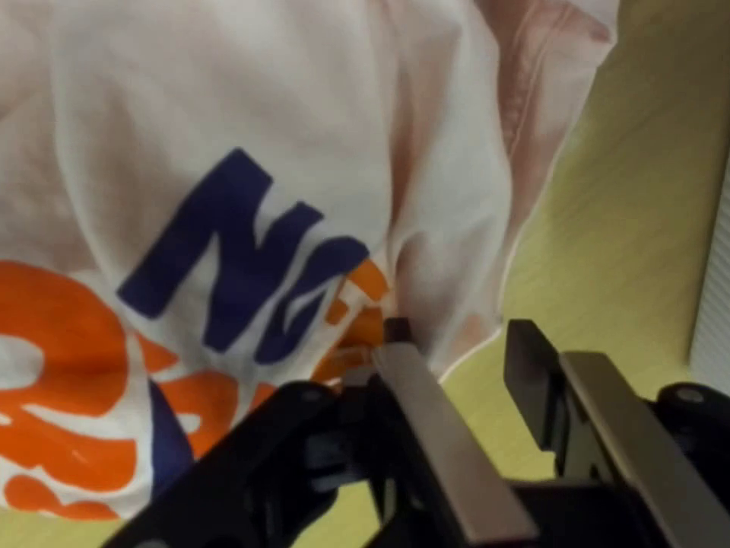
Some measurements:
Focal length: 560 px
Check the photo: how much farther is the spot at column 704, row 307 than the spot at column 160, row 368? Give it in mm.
96 mm.
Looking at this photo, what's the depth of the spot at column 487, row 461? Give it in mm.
91 mm.
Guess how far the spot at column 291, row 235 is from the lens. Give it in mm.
146 mm.
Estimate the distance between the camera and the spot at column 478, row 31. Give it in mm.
137 mm.
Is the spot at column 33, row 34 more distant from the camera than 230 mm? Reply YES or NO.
NO.
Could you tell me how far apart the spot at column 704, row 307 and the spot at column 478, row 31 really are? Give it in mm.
177 mm.
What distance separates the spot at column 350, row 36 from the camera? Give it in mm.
126 mm.
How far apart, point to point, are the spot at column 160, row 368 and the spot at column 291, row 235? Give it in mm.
50 mm.
